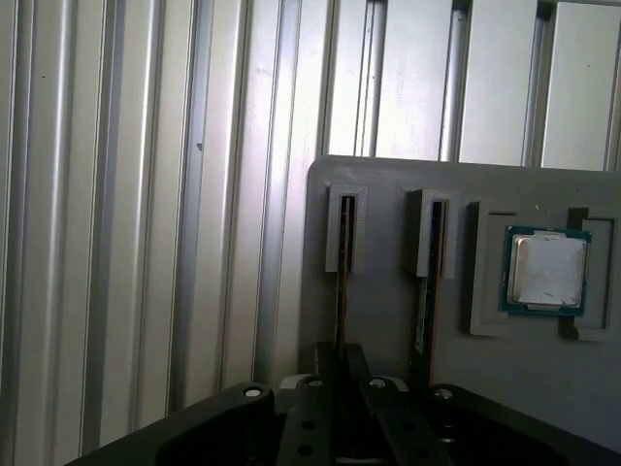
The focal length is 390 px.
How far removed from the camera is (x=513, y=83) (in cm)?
17.6

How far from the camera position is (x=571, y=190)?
17.1 centimetres

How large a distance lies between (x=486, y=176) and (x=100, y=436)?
0.218 meters

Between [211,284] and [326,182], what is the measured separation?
0.071 m

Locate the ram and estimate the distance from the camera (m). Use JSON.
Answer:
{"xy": [343, 291], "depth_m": 0.143}

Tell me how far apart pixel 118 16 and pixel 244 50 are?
6.0 centimetres

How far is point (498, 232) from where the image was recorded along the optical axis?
16.3 cm

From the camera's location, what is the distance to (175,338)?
0.180m

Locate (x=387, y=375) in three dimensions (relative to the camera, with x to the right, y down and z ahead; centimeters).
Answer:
(3.5, 6.2, 17.3)

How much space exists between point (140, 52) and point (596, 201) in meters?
0.218

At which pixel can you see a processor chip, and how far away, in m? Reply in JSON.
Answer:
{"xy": [545, 269], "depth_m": 0.160}

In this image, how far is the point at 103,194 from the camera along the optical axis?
17.7 cm

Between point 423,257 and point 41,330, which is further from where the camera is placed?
point 41,330

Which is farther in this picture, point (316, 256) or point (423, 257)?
point (316, 256)

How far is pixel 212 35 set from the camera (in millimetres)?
175

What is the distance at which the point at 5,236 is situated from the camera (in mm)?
176

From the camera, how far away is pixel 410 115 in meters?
0.176

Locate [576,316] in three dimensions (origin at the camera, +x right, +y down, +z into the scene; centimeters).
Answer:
(11.6, 3.4, 16.5)

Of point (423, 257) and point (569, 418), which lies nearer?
point (423, 257)
